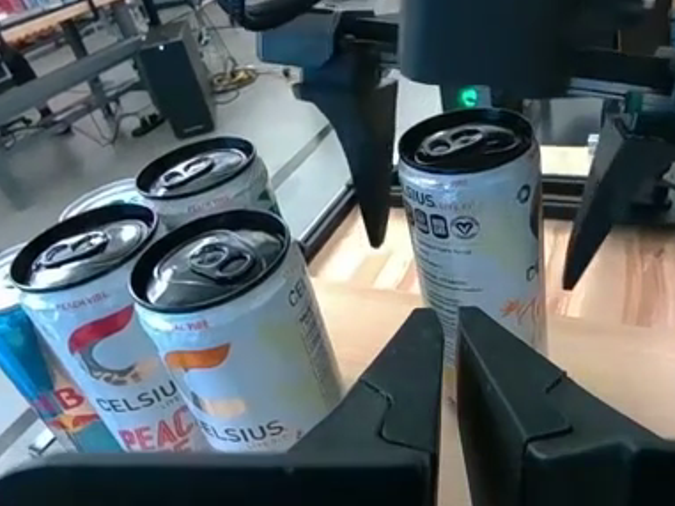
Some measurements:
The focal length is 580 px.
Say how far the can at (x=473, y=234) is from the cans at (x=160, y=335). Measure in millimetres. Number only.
118
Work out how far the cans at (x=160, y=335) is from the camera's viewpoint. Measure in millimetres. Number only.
180
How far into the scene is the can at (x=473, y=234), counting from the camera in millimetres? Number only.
220
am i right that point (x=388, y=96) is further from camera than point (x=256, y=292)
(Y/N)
Y.
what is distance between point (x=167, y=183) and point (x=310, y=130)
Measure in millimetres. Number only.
3116
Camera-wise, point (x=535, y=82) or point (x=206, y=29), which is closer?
point (x=535, y=82)
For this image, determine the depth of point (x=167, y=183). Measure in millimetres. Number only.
248
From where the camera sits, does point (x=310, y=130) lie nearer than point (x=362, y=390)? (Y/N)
N.
